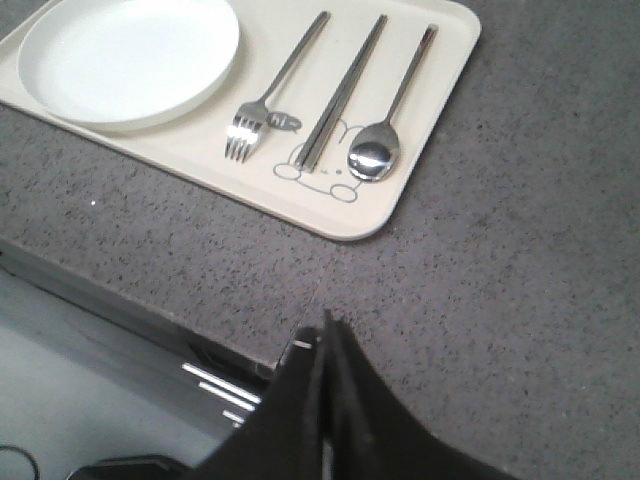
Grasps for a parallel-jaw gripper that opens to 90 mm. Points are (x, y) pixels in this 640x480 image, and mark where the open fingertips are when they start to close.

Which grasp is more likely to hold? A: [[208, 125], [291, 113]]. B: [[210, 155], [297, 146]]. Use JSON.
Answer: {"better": "A", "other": "slips"}

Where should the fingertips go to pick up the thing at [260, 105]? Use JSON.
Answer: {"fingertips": [[230, 111], [282, 124]]}

